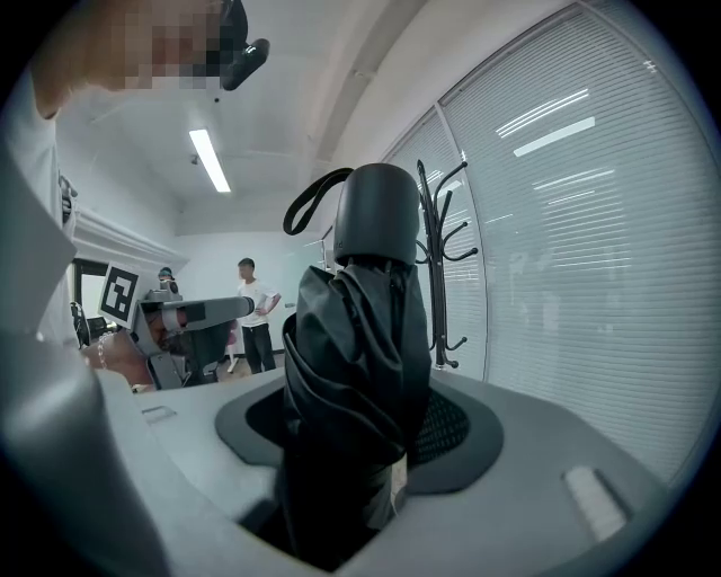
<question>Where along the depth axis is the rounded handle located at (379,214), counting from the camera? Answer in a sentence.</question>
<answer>Seen from the camera, the rounded handle located at (379,214) lies at a depth of 8.9 centimetres.</answer>
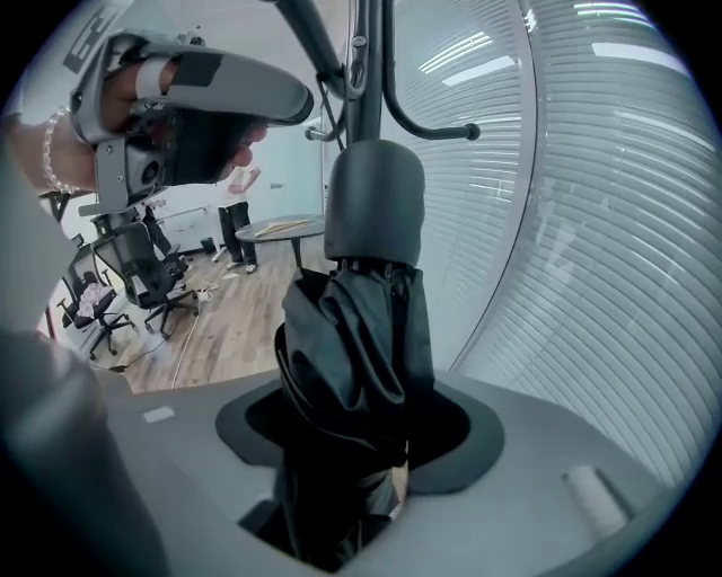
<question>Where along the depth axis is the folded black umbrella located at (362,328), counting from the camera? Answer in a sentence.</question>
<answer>Seen from the camera, the folded black umbrella located at (362,328) lies at a depth of 7.1 centimetres.</answer>
